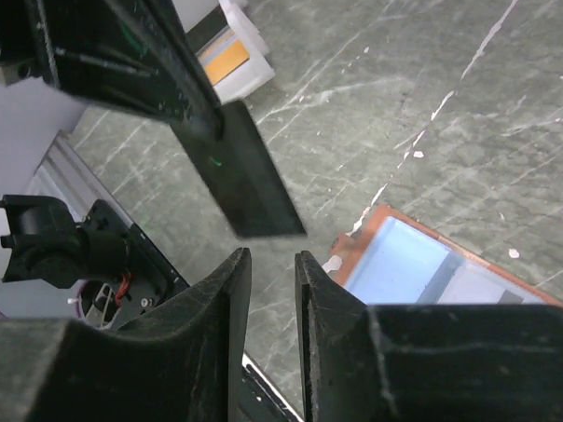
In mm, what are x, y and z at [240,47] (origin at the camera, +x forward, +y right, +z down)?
(442, -50, -197)

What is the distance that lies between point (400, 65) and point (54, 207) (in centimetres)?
38.7

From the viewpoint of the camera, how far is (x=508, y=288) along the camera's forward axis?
10.67 inches

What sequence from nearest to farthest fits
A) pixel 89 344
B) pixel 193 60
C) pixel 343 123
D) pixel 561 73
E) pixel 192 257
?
pixel 89 344, pixel 193 60, pixel 561 73, pixel 343 123, pixel 192 257

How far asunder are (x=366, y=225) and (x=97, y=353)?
30.9cm

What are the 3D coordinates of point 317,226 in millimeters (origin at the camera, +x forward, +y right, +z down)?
(362, 35, 16)

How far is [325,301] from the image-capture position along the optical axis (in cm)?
8.9

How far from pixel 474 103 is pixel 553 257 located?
0.457 feet

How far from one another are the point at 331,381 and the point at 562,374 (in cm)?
3.1

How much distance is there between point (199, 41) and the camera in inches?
19.04

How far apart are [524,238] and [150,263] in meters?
0.392

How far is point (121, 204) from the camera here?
1.697 feet

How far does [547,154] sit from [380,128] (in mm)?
137

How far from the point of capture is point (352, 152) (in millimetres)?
358

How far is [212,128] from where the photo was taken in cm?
17.9

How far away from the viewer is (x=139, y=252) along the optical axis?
46.6 cm

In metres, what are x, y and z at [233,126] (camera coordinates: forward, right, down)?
(0.181, -0.024, -0.042)

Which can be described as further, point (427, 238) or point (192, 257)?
point (192, 257)

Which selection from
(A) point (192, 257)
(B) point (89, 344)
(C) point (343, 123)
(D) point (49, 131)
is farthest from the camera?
(D) point (49, 131)

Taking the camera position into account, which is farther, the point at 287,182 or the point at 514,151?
the point at 287,182

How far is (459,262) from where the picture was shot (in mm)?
284

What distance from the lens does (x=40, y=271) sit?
1.193 feet

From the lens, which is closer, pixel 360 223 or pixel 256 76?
pixel 360 223
